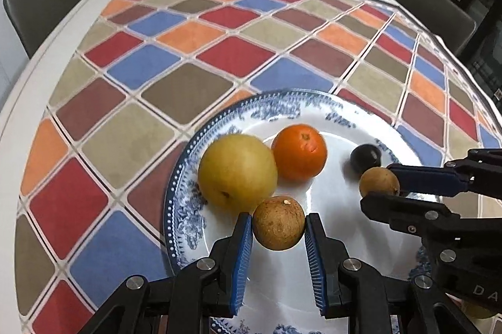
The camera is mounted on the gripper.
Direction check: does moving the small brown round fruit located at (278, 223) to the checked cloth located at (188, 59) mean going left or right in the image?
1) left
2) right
1) left
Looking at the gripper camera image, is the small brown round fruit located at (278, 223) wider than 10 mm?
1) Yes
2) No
1) Yes
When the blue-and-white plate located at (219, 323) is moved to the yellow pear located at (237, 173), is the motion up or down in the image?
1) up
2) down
1) up
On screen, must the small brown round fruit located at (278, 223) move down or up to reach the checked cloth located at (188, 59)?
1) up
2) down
1) up
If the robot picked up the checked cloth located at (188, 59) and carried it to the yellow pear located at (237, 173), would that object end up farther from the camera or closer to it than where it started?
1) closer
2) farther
1) closer
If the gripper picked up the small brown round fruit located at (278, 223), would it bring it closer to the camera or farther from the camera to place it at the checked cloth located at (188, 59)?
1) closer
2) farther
2) farther
